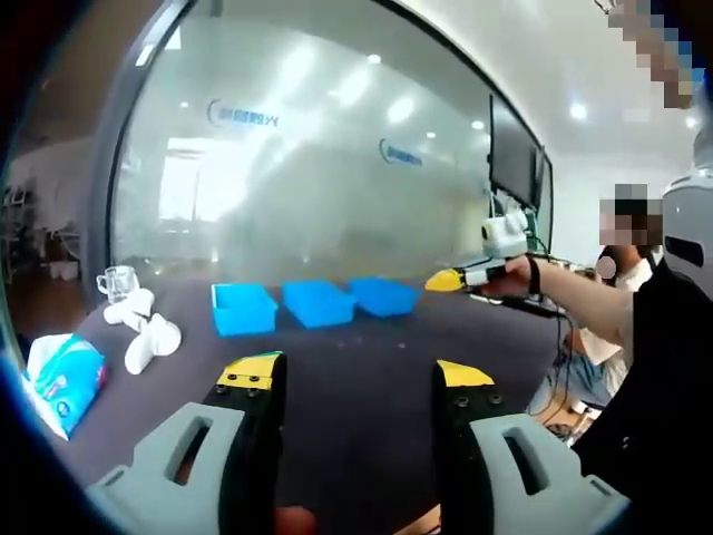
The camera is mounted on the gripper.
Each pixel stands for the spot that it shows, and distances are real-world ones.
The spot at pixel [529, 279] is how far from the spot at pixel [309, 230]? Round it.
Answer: Around 25 in.
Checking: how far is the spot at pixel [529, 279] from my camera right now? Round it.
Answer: Around 12 in.
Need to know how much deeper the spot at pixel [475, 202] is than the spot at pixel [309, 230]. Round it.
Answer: Around 21 in.
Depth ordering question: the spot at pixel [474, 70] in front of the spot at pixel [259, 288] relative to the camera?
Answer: No.
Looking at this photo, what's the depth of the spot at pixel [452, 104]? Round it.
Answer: Around 42 in.
